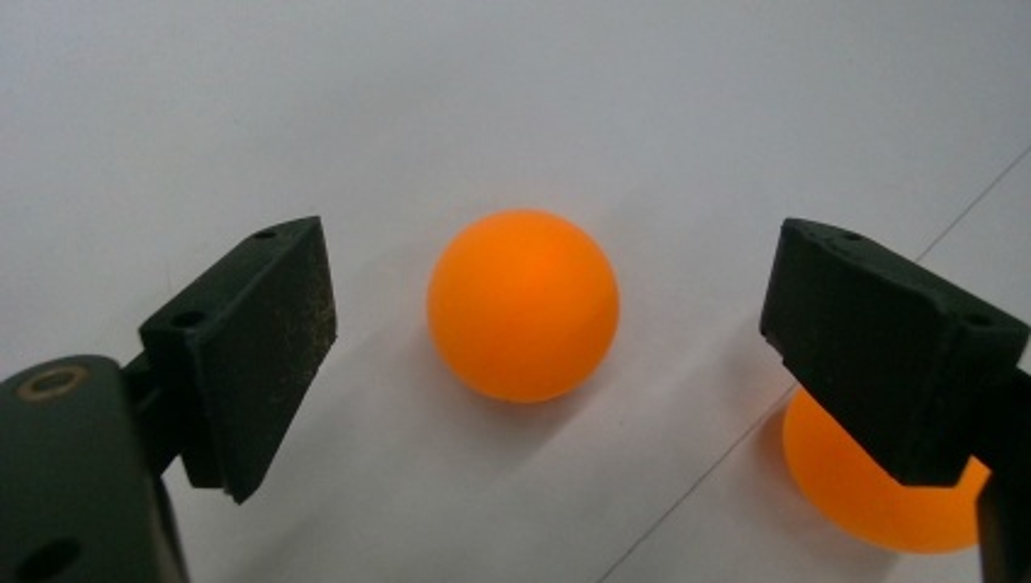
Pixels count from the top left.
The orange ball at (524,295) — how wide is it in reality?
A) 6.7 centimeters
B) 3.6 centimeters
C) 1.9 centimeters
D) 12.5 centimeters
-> B
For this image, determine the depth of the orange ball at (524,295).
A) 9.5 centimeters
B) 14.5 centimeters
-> A
